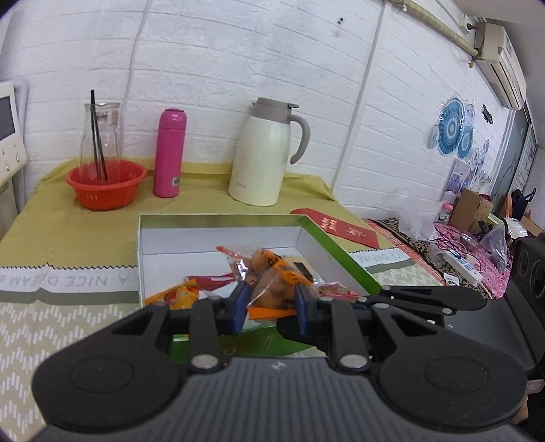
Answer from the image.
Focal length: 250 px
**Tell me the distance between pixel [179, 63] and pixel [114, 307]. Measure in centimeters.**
53.1 centimeters

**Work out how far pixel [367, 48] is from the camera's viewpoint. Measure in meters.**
0.640 meters

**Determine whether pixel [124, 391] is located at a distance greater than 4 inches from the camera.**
no

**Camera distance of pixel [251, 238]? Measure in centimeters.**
41.7 centimeters

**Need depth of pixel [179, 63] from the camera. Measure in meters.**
0.469 meters

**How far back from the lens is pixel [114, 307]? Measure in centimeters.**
24.3 centimeters

